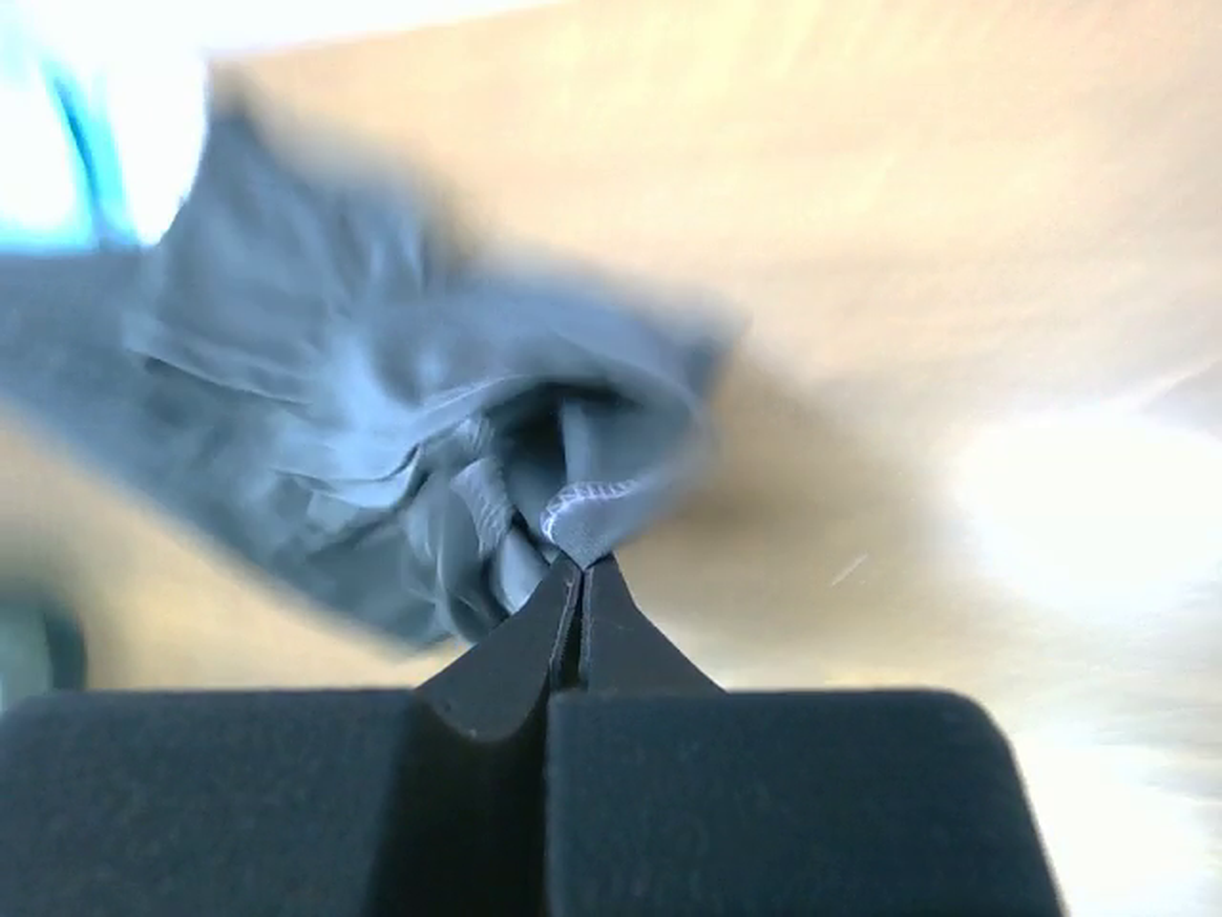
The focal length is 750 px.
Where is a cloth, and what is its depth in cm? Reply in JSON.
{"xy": [401, 419], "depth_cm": 40.0}
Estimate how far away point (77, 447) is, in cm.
54.7
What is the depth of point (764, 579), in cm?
36.6
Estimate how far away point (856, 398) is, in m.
0.359
